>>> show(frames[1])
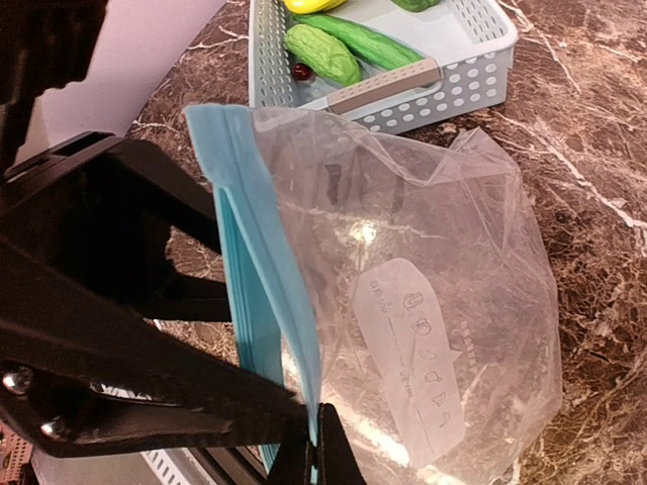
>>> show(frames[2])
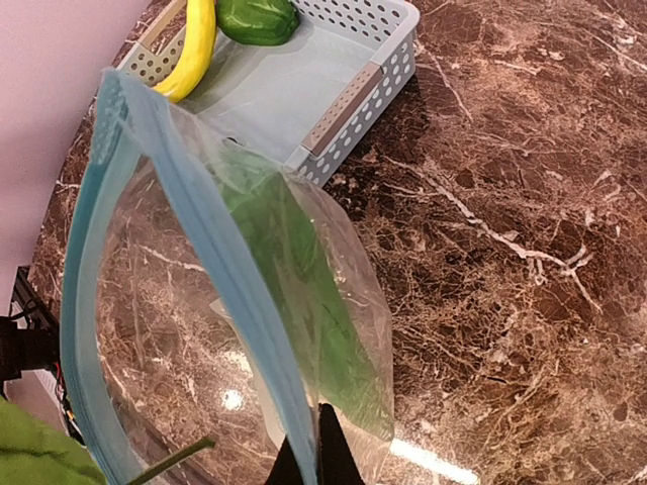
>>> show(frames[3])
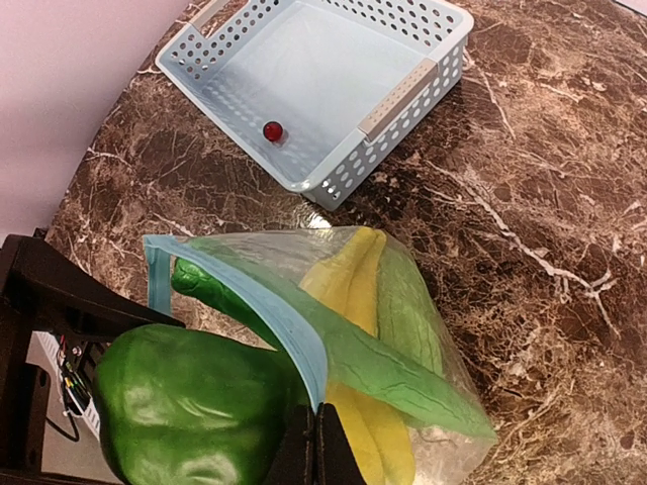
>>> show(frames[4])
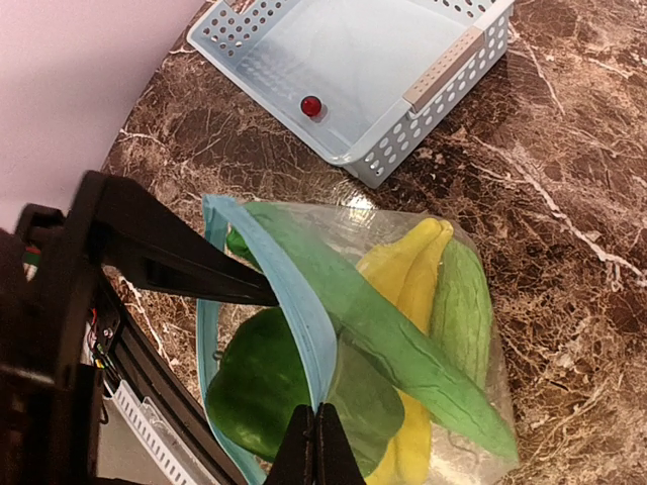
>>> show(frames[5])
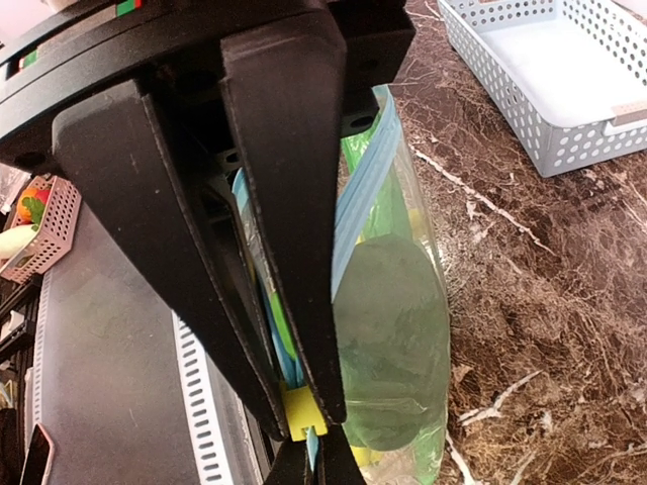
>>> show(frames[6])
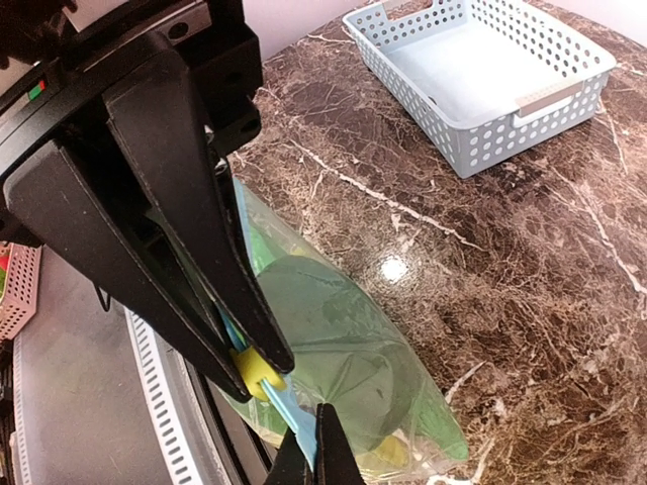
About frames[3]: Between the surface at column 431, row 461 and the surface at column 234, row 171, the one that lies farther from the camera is the surface at column 234, row 171.
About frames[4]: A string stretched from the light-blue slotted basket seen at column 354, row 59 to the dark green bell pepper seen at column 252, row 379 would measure 32 centimeters.
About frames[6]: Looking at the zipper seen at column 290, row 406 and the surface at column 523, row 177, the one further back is the surface at column 523, row 177.
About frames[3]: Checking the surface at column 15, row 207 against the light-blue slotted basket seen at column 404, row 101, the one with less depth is the light-blue slotted basket seen at column 404, row 101.
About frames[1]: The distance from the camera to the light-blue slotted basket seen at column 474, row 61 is 20 centimeters.
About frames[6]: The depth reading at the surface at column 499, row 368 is 23 centimeters.
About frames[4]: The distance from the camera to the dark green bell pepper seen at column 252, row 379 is 14 centimeters.
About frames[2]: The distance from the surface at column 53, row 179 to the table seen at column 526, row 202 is 69 centimeters.
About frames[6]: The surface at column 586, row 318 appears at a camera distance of 21 centimeters.
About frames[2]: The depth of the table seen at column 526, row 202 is 24 centimeters.
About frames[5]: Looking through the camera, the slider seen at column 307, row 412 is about 7 centimeters away.
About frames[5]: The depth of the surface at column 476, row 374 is 23 centimeters.
